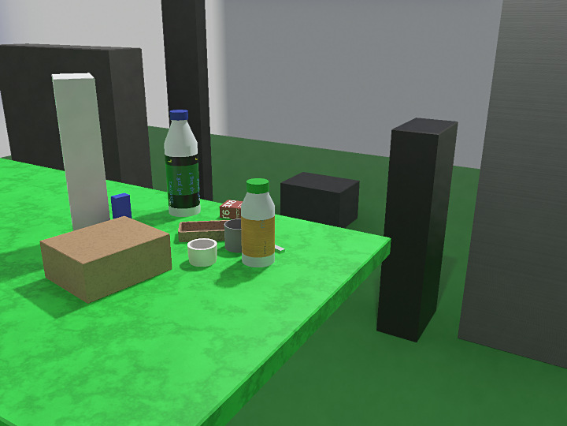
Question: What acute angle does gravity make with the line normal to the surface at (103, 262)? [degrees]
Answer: 89

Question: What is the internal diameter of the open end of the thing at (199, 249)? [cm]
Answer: 3.4

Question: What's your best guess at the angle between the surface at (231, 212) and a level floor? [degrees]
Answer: 90

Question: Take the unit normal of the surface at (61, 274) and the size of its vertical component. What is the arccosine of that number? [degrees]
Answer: 90

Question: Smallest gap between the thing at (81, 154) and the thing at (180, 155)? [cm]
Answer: 11.6

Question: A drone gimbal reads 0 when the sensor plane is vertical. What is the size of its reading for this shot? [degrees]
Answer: 20

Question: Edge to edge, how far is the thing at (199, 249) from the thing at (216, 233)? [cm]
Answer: 5.1

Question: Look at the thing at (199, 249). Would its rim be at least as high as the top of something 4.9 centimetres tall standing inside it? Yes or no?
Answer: No

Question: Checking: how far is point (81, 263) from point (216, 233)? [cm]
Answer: 23.9

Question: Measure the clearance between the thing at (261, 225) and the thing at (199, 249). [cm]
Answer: 3.5

